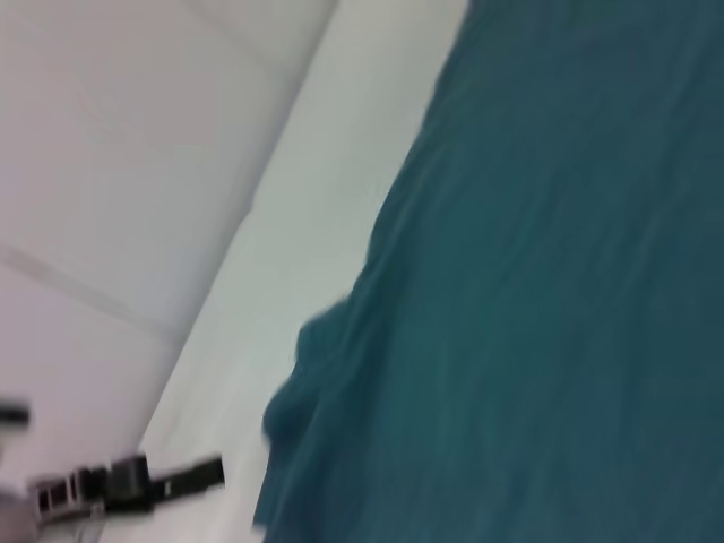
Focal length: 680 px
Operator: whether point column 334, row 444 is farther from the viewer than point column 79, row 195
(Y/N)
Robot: N
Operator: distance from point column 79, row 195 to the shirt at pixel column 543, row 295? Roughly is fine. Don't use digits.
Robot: sixty-two centimetres
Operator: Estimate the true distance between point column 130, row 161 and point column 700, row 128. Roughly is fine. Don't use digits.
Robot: sixty-eight centimetres
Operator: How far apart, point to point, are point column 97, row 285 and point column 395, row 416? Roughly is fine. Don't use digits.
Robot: fifty-two centimetres
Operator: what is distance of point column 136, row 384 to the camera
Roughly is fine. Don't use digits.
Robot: eighty-six centimetres
